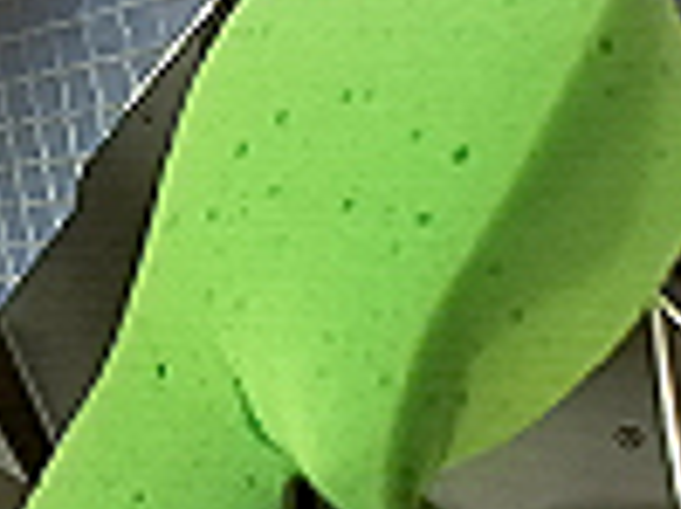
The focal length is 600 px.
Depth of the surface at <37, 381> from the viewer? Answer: It's roughly 47.0 cm from the lens.
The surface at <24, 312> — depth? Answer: Its depth is about 47.2 cm.
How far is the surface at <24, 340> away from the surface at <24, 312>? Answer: Estimated: 2.4 cm.
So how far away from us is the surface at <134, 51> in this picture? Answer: The surface at <134, 51> sits about 63.7 cm away.
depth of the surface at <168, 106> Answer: It's roughly 33.5 cm from the lens.
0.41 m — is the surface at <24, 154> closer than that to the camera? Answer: no
